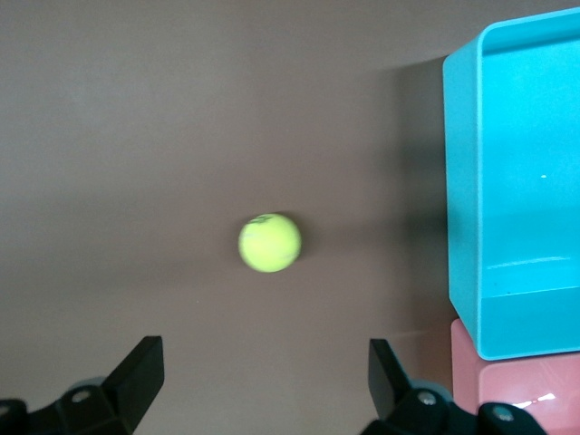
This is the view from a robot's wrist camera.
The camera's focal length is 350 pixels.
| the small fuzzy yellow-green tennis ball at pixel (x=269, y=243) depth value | 38.8 cm |
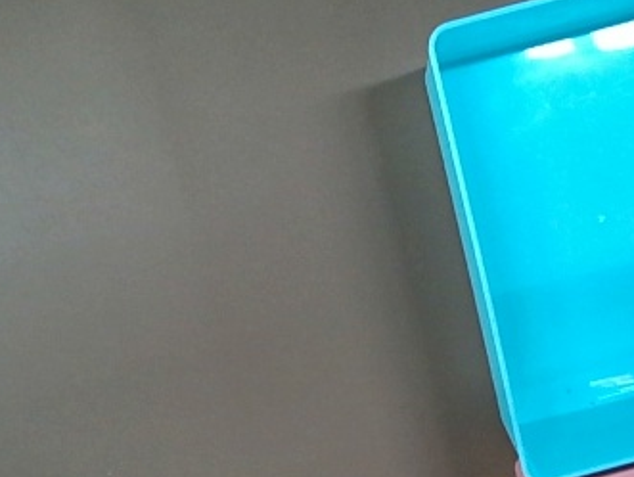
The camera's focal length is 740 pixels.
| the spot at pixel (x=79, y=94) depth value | 58.9 cm |
